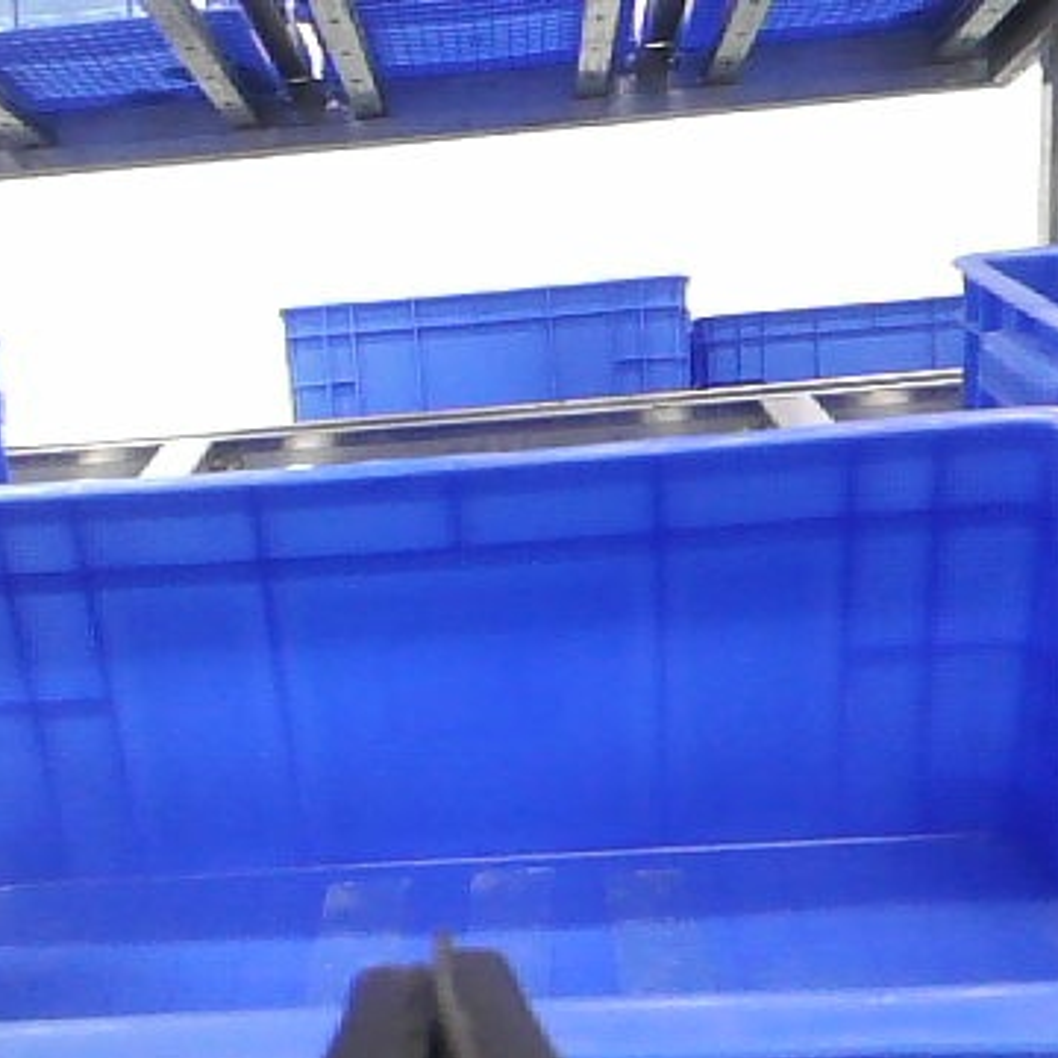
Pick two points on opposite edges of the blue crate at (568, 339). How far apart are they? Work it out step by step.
Real span ≈ 42.2 cm
Edge pixels: (293, 365), (689, 331)
Span in pixels = sqrt((689 - 293)^2 + (365 - 331)^2) = 397 px
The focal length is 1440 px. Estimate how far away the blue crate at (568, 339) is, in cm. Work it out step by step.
Depth = focal length * real span / span in pixels = 1440 * 42.2 / 397 = 153.1 cm
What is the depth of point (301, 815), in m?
0.554
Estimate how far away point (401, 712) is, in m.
0.534
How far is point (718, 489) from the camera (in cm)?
49.6
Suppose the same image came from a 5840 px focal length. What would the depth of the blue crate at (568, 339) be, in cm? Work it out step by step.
Depth = focal length * real span / span in pixels = 5840 * 42.2 / 397 = 620.8 cm
